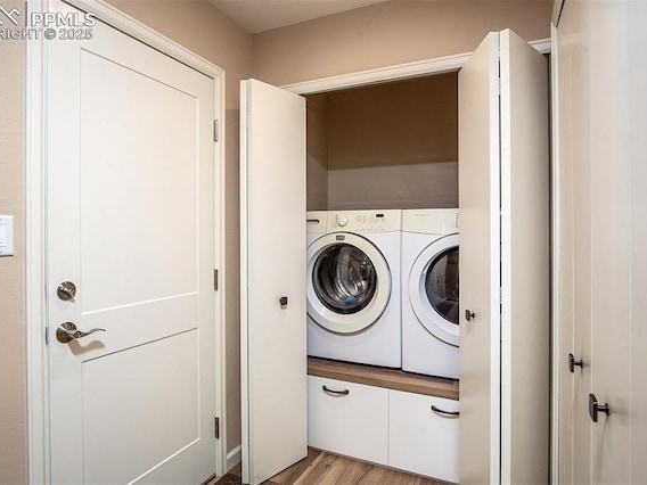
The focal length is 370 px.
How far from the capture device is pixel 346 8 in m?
1.96

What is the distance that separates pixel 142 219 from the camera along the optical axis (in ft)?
5.05

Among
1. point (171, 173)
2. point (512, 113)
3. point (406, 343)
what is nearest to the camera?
point (512, 113)

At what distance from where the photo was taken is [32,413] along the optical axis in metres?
1.16

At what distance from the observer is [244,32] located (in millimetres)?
2143

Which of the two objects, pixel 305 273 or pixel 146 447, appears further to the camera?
pixel 305 273

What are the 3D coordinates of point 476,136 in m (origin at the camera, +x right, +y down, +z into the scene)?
(0.62, -0.43, 1.49)

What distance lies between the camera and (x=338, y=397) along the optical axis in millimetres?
2078

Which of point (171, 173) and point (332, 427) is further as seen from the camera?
point (332, 427)

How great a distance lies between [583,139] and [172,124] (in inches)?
61.2

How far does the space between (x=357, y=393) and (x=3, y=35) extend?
2066 millimetres

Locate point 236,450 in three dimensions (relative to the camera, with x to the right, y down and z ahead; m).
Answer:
(-0.48, 1.15, 2.03)

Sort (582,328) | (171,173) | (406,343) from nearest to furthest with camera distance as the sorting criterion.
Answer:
1. (582,328)
2. (171,173)
3. (406,343)

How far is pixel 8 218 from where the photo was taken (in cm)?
110

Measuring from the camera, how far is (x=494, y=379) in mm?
1353

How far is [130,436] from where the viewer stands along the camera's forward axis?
150cm

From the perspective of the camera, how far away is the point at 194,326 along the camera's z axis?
5.89 feet

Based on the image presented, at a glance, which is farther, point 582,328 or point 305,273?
point 305,273

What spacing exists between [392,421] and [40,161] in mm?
1929

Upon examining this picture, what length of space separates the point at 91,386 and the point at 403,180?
2.44 meters

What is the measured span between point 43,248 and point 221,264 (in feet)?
2.73

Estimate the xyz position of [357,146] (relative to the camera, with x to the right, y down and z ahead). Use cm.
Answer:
(29, -82, 314)

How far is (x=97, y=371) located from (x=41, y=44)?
1.14 meters
